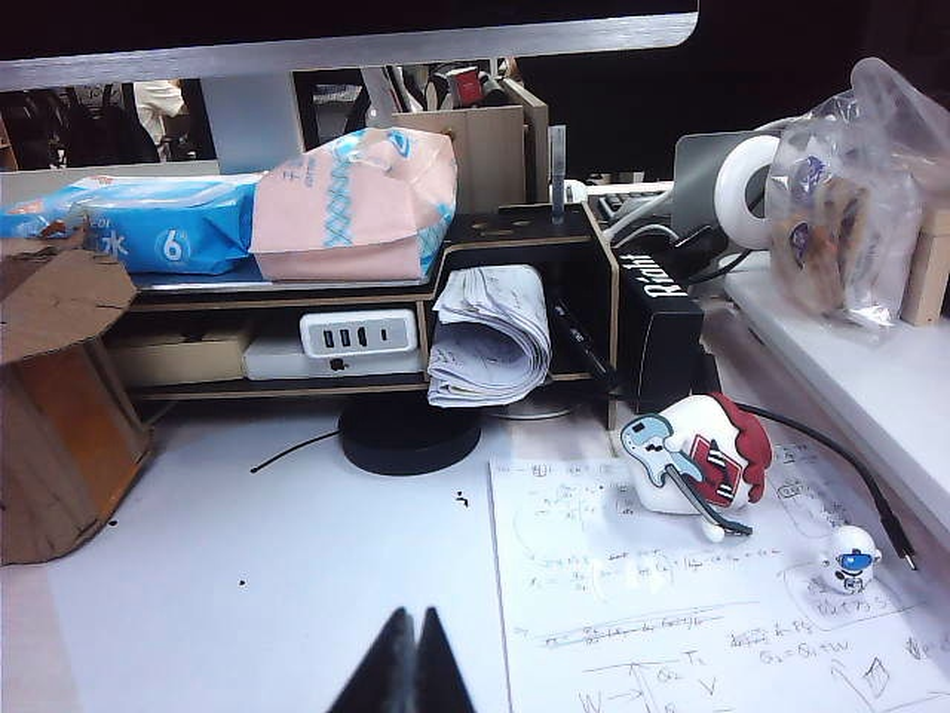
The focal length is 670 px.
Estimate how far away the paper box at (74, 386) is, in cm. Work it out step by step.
Real size ~ 17.0 cm
Edge pixels: (74, 250), (74, 547)
Size in the image = 547 - 250 = 297 px
Depth = focal length * real size / size in the image = 670 * 17.0 / 297 = 38.4 cm
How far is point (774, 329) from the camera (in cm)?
50.3
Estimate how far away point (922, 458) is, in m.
0.338
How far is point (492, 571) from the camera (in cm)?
35.8
